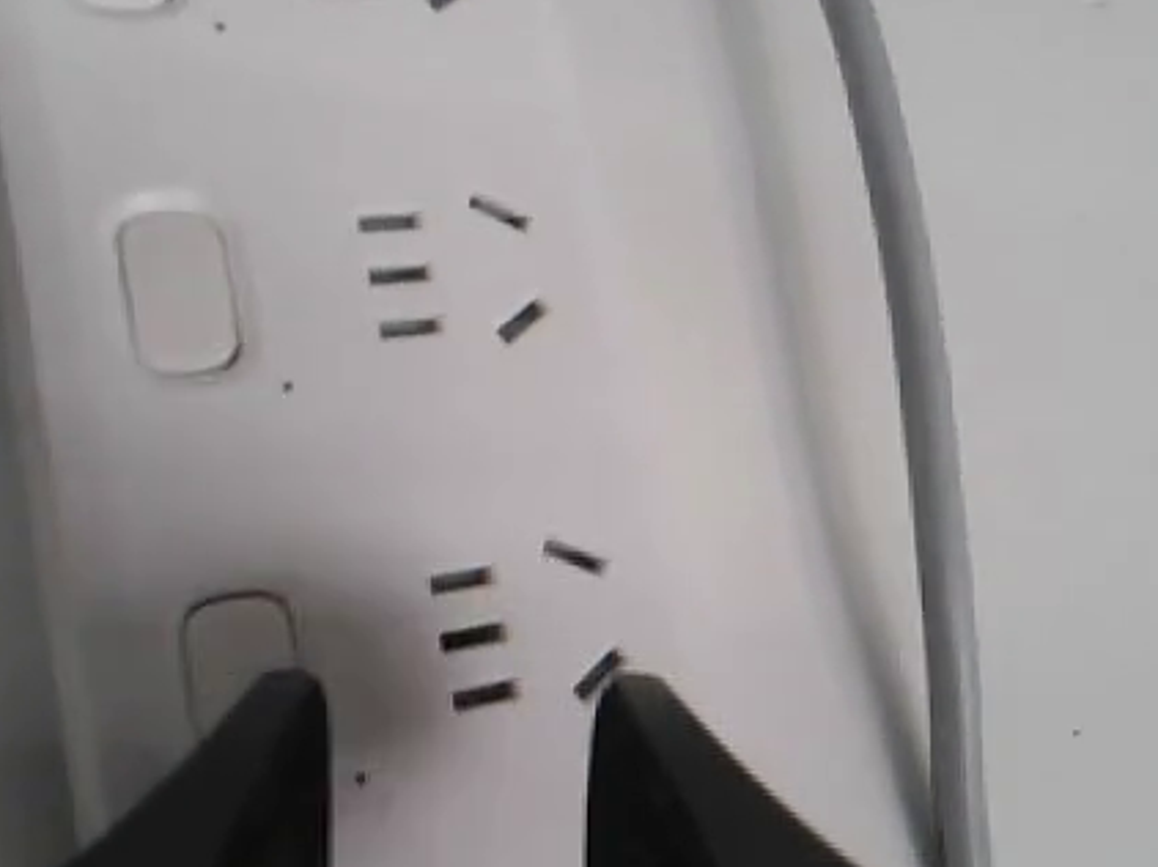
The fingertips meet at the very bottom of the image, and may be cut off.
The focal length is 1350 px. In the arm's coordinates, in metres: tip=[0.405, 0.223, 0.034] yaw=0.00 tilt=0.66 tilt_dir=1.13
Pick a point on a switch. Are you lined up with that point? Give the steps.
Switch: pixel (226, 640)
Going straight down, the gripper lands at: (384, 829)
Gap right in the picture ≈ -0.017 m
Gap up in the picture ≈ 0.019 m
Picture right, in the arm's axes = (cos(yaw), sin(yaw)) = (cos(0.00), sin(0.00)) = (1.000, 0.000)
Picture up, in the arm's axes = (-sin(yaw), cos(yaw)) = (0.000, 1.000)
Move = gap right × picture right + gap up × picture up = -0.017 × (1.000, 0.000) + 0.019 × (0.000, 1.000) = (-0.017, 0.019) m
Target = tip + move = (0.405, 0.223) + (-0.017, 0.019) = (0.388, 0.242) m
Distance to move = √((-0.017)² + 0.019²) = 0.025 m
Lined up (within 0.02 m)? 0.025 ≥ 0.02, so no
